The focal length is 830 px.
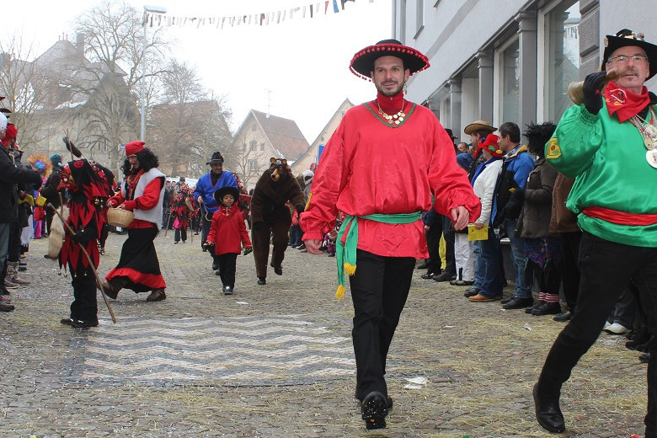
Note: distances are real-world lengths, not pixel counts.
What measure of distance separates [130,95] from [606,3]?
5022 cm

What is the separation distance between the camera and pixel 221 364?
245 inches

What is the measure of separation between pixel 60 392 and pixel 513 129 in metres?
6.04

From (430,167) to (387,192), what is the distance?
365 mm

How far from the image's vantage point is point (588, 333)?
3.97m

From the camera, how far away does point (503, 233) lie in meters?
9.62

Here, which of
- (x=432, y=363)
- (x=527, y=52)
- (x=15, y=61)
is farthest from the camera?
(x=15, y=61)

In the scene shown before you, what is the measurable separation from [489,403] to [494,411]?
0.60 ft

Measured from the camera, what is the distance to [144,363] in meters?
6.21

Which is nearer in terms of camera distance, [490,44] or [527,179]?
[527,179]

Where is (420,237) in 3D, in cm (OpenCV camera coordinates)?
(51, 10, 455)

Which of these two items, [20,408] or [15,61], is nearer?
[20,408]

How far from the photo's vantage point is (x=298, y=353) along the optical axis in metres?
6.65

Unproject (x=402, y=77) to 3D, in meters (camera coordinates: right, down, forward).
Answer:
(0.42, -0.80, 4.67)

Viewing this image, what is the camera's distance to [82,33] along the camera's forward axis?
173 ft

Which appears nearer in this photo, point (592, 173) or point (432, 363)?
point (592, 173)

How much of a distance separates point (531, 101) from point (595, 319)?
855 centimetres

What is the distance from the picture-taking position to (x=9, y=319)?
27.2ft

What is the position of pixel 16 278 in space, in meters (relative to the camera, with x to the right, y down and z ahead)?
(-4.33, 0.82, 11.72)

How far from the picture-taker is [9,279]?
453 inches

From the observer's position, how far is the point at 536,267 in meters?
8.68

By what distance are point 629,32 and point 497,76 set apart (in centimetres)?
1032

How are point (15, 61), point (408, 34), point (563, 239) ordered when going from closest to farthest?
point (563, 239)
point (408, 34)
point (15, 61)
